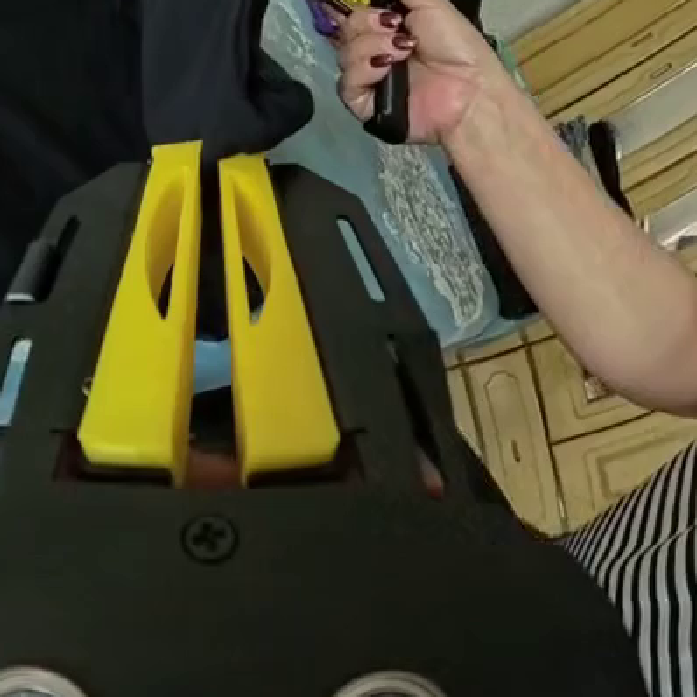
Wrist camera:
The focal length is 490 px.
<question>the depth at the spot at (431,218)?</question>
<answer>111.7 centimetres.</answer>
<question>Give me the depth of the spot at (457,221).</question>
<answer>129.9 centimetres.</answer>
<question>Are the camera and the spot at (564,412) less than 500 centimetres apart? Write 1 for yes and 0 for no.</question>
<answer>1</answer>
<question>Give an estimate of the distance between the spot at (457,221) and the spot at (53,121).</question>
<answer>112.3 centimetres.</answer>
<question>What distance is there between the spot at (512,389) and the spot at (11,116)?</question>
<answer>236.2 centimetres.</answer>
